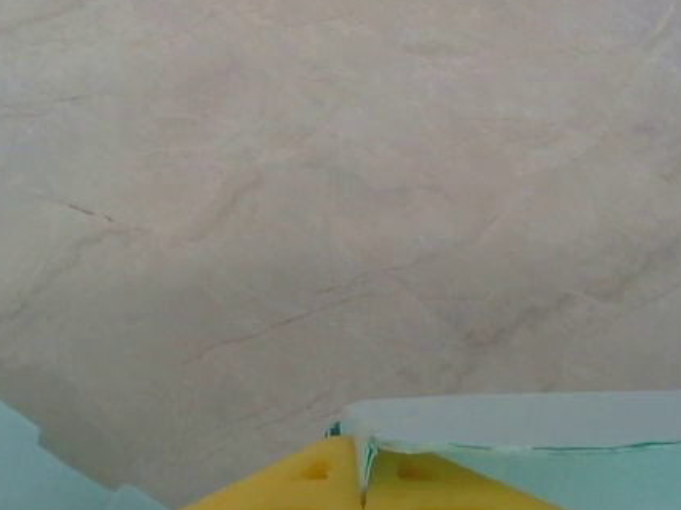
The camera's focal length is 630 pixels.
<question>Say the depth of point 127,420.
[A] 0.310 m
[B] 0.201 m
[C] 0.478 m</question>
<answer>B</answer>
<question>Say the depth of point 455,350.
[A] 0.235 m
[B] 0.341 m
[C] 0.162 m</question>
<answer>A</answer>
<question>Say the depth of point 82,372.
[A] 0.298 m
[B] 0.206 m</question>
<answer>B</answer>
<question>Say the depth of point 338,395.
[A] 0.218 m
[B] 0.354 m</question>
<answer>A</answer>
